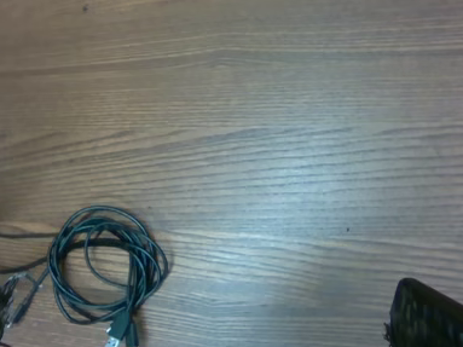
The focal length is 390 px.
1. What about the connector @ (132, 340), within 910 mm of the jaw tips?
yes
